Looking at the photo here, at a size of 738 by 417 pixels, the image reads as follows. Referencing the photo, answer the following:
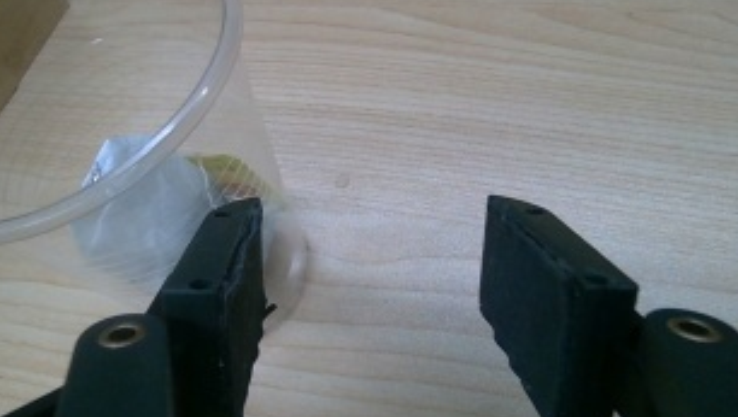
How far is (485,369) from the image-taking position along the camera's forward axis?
0.144 metres

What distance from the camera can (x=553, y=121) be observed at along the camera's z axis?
0.180m

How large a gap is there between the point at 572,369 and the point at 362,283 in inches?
3.56

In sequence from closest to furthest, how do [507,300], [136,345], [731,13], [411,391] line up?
[136,345], [507,300], [411,391], [731,13]

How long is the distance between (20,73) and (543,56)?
166 millimetres

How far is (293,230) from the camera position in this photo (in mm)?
171

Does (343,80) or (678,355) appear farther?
(343,80)

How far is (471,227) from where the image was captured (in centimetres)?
16.5

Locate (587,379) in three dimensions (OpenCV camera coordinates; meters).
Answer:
(0.030, 0.024, 0.075)

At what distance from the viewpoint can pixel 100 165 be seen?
0.429 ft

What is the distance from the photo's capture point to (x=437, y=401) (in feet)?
0.463

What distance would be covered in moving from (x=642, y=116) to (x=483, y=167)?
0.054 m

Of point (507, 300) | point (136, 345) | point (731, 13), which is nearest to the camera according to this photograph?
point (136, 345)

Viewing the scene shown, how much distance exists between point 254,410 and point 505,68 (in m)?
0.143

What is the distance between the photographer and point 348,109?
194mm

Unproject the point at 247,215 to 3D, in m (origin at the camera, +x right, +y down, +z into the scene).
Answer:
(-0.022, 0.001, 0.094)

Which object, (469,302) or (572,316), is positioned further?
(469,302)

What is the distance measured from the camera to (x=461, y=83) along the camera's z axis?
19.3cm

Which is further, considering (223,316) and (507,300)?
(507,300)

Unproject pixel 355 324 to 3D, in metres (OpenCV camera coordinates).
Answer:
(-0.004, 0.034, 0.154)

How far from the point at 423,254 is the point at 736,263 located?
8.4 cm

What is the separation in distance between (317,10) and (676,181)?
0.151m

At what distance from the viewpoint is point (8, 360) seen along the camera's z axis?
0.162 metres
